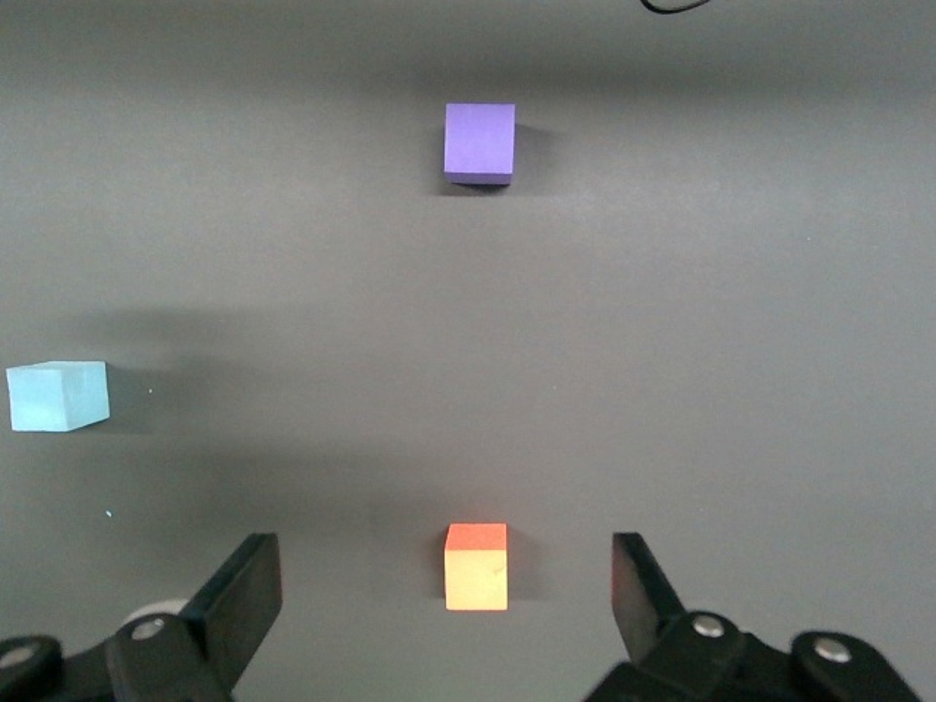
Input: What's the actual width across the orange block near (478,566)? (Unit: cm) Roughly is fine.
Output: Approx. 6 cm.
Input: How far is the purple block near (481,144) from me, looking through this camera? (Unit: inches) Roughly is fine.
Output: Approx. 20 in.
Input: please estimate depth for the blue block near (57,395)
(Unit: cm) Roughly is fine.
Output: Approx. 55 cm.
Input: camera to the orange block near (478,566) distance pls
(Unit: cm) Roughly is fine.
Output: Approx. 55 cm.
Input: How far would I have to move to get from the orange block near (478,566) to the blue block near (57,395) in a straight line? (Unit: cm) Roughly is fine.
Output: Approx. 45 cm.
